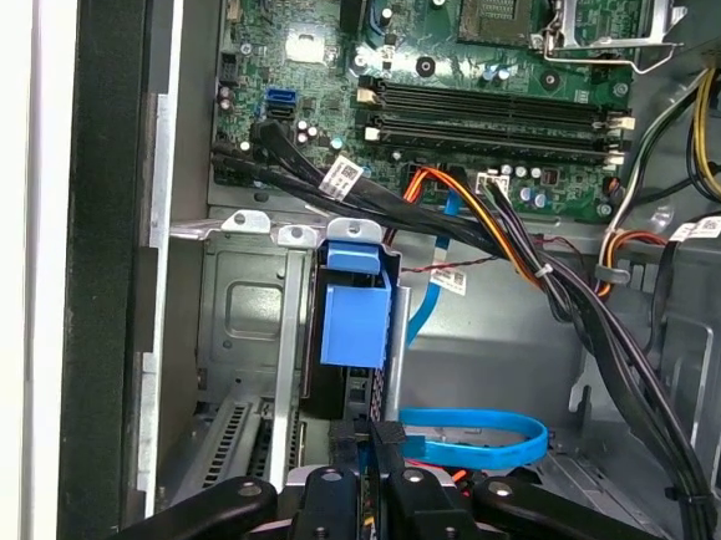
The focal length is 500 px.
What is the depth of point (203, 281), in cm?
31.3
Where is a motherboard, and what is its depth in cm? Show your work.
Pixel: (394, 60)
Edges: (221, 45), (631, 86)
Apparent span = sqrt((631 - 221)^2 + (86 - 45)^2) = 412 px
Physical span ≈ 24.5 cm
Distance = focal length * physical span / apparent span = 500 * 24.5 / 412 = 29.7 cm
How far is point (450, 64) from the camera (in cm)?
29.1
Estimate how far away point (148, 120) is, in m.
0.14
